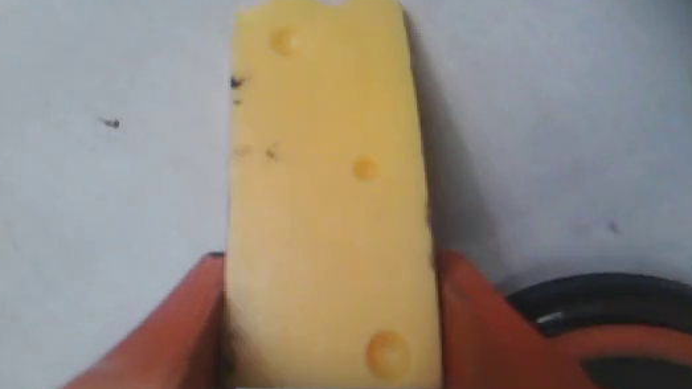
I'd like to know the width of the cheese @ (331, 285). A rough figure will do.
0.03m
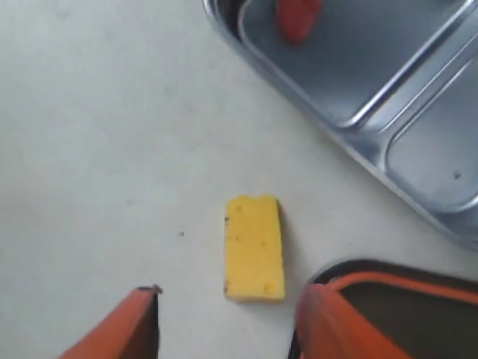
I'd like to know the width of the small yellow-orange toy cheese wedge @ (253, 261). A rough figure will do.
0.03m
